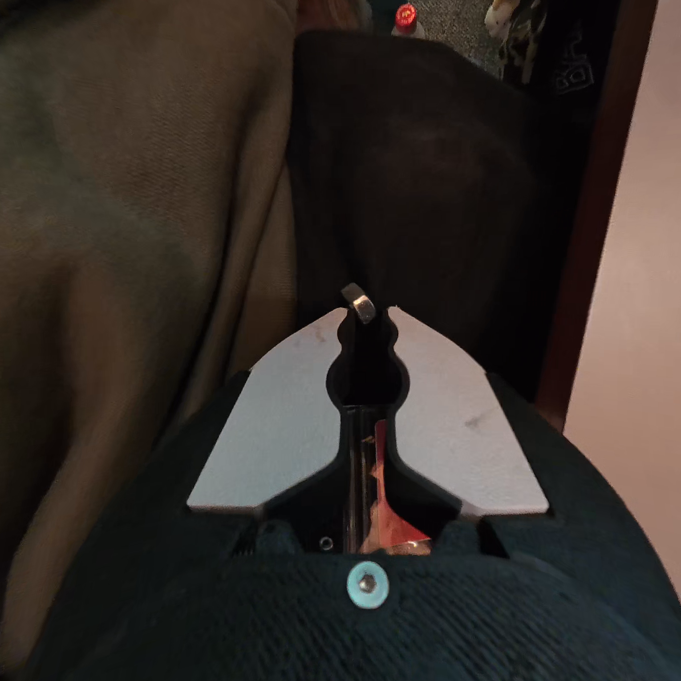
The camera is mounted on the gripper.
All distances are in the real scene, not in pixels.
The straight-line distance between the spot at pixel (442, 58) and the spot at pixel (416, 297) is 10.0 cm.
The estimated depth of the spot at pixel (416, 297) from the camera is 14.0 cm.
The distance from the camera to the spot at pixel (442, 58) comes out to 14.2 cm.
